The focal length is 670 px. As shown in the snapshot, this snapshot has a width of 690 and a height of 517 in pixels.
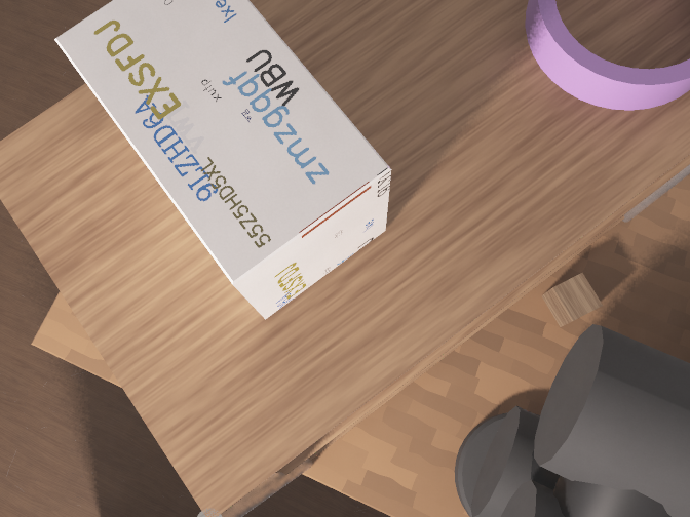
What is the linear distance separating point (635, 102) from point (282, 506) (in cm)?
123.7

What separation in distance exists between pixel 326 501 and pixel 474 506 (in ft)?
2.756

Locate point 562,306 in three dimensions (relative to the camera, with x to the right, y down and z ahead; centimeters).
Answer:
(23.6, 5.2, 74.1)

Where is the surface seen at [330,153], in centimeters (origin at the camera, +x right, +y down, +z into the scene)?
(-0.5, -3.7, 23.8)

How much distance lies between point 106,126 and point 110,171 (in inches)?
0.95

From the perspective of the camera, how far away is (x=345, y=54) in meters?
0.333

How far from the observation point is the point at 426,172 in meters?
0.317

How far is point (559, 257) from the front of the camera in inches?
21.52

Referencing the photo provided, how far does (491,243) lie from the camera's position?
30.7 cm

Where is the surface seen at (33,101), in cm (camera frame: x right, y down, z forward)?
(-76.2, -38.6, 161.8)

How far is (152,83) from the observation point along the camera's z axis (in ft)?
0.810

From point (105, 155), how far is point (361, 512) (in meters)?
1.196

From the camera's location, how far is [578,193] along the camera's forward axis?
31.2 cm

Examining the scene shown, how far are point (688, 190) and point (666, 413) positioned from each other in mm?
491

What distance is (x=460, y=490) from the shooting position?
708 mm

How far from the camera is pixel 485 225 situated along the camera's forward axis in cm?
31.0

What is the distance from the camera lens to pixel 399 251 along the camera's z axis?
0.308 m

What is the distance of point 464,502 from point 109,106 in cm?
59.4
